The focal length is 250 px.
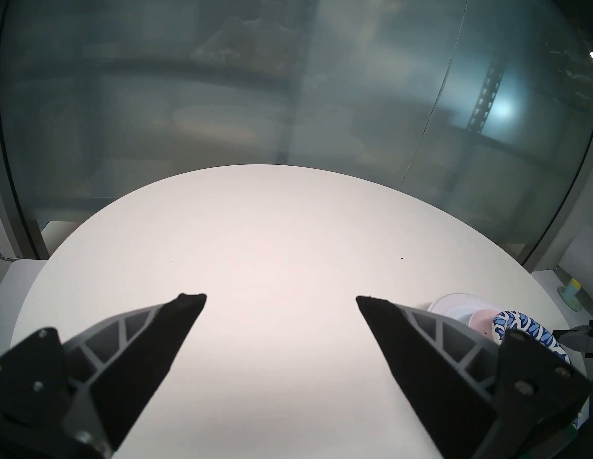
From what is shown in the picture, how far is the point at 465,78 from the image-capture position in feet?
2.444

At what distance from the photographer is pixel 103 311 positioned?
0.236m

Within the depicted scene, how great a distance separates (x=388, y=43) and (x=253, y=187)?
568 mm

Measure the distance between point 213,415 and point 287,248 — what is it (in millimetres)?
253

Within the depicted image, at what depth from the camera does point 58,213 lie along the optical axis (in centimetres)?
72.0

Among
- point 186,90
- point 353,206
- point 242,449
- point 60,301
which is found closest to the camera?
point 242,449

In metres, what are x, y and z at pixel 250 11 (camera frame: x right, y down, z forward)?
(-0.108, -0.541, 0.545)

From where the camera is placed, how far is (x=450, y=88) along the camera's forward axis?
0.759m

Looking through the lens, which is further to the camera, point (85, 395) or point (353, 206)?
point (353, 206)

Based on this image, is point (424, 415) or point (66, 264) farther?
point (66, 264)

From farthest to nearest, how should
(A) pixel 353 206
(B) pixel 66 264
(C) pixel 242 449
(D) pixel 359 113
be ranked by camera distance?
1. (D) pixel 359 113
2. (A) pixel 353 206
3. (B) pixel 66 264
4. (C) pixel 242 449

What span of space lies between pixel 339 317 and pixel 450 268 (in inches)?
10.99

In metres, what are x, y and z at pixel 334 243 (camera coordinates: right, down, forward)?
(0.067, 0.024, 0.441)

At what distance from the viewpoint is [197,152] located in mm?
731

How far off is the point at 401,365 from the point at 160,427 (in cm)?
20.4

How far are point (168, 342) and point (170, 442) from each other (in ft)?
0.517

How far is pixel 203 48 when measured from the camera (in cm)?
57.4

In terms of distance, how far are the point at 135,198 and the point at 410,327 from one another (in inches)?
18.94

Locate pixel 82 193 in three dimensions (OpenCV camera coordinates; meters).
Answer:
(-0.698, -0.122, 0.708)

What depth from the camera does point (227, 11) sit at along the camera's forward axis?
534 millimetres

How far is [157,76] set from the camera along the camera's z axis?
0.584 metres

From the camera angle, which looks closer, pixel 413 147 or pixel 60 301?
pixel 60 301

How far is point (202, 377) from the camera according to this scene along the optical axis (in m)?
0.211
